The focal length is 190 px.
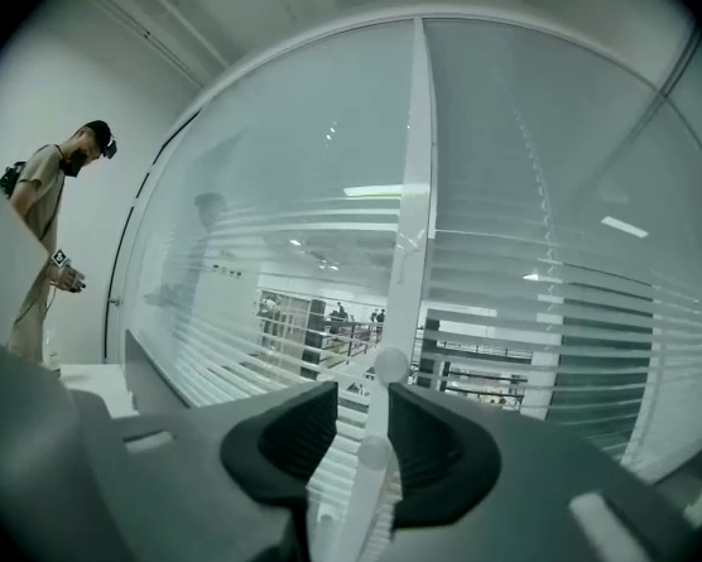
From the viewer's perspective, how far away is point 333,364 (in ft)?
0.685

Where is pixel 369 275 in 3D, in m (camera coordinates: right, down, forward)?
(0.021, -0.006, 0.216)

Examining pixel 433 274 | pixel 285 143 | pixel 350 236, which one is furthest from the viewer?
pixel 285 143

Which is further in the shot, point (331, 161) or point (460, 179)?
point (331, 161)

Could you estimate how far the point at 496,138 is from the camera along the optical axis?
0.180 m

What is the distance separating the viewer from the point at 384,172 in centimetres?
23.7

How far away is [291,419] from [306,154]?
0.384 m

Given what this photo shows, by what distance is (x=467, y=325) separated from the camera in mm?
158

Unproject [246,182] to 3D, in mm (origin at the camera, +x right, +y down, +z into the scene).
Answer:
(-229, -217, 367)

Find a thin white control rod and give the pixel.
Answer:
(368, 474)

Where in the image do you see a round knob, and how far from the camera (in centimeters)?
[390,366], 16.3 centimeters

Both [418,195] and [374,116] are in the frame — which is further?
[374,116]

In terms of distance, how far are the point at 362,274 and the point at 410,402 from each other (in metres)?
0.157

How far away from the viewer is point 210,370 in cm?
29.1

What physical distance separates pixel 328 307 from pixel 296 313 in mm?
51

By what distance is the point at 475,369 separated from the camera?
0.487 ft

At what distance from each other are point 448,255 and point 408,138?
0.174 meters

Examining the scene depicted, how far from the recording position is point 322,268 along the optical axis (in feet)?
0.811

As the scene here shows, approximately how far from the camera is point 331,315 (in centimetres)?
22.7
